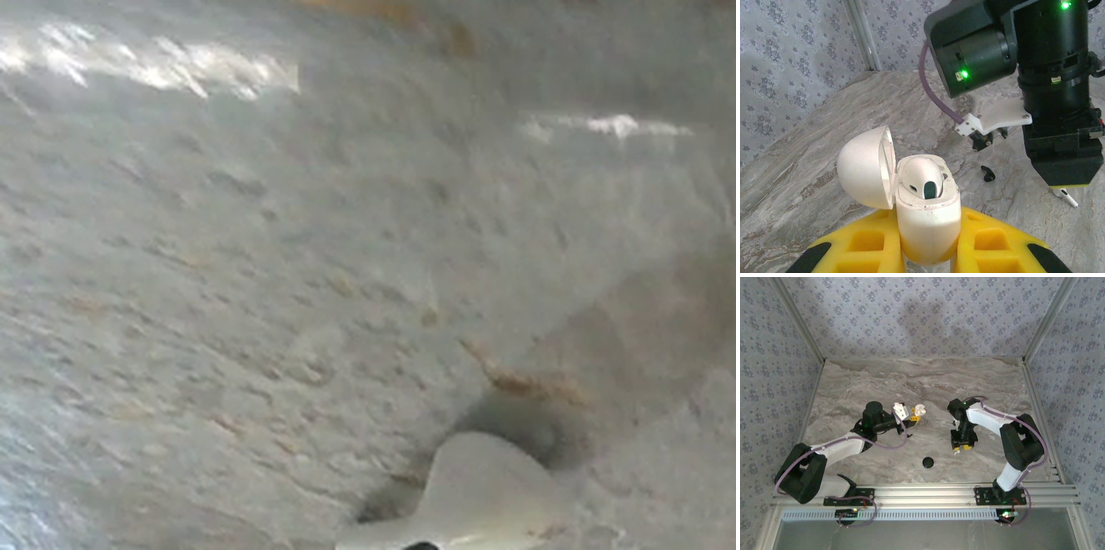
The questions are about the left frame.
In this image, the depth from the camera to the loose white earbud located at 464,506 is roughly 10.8 centimetres.
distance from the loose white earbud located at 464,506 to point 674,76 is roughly 5.3 centimetres
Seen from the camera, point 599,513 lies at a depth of 11.6 centimetres.
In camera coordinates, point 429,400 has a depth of 11.0 centimetres.
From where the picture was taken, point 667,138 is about 8.4 centimetres away.
